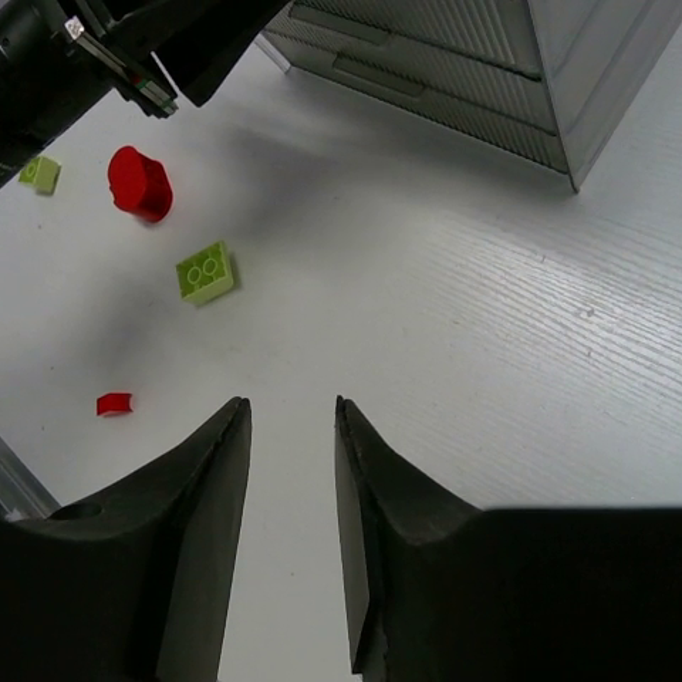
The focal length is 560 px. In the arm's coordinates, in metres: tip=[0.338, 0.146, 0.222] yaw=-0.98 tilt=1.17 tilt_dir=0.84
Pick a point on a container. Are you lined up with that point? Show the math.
Container: pixel (486, 71)
Where the gripper would land if lowered straight down: (481, 443)
Error right in the picture ≈ 0.037 m
Error up in the picture ≈ 0.159 m
Picture right, in the arm's axes = (cos(yaw), sin(yaw)) = (cos(-0.98), sin(-0.98)) = (0.557, -0.830)
Picture up, in the arm's axes = (-sin(yaw), cos(yaw)) = (0.830, 0.557)
Move = error right * picture right + error up * picture up = 0.037 * (0.557, -0.830) + 0.159 * (0.830, 0.557) = (0.153, 0.058) m
New position = tip + move = (0.338, 0.146) + (0.153, 0.058) = (0.491, 0.204) m
Length of the move = sqrt(0.153^2 + 0.058^2) = 0.164 m
Lined up (within 0.02 m)? 0.164 >= 0.02, so no
